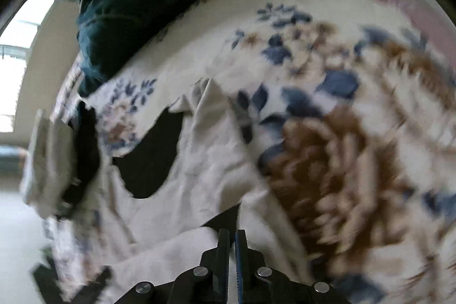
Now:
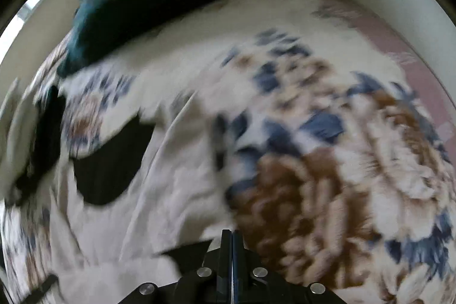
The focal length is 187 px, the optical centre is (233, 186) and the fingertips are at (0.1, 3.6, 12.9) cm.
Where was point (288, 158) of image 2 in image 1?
[309, 120]
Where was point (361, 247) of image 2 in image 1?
[395, 200]
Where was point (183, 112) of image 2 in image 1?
[204, 96]
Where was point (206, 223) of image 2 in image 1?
[241, 191]
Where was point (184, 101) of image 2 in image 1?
[204, 87]
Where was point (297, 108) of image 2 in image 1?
[310, 72]
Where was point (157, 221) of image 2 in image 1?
[198, 197]
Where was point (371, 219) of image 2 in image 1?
[404, 170]
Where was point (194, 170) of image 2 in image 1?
[225, 145]
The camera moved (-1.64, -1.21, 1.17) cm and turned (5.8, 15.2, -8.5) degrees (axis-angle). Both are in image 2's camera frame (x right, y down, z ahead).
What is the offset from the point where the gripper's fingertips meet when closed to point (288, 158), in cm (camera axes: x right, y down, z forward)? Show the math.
Same point in image 1: (309, 120)
Lens distortion: too large to triangulate
Depth ≈ 17.4 cm
Right of the camera ≈ 5.4 cm
Down from the camera ≈ -2.8 cm
Offset = (right, down, depth) − fingertips = (5.4, -2.8, 17.4) − (0.1, 3.6, 12.9) = (5.3, -6.4, 4.5) cm
Would closing now pinch that exact spot? no
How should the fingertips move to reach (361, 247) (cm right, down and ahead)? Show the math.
Same point in image 1: (395, 200)
Lens distortion: too large to triangulate
Depth ≈ 14.5 cm
Right of the camera ≈ 12.6 cm
Down from the camera ≈ 5.9 cm
Offset = (right, down, depth) − fingertips = (12.6, 5.9, 14.5) − (0.1, 3.6, 12.9) = (12.5, 2.3, 1.6) cm
Would closing now pinch that exact spot? no
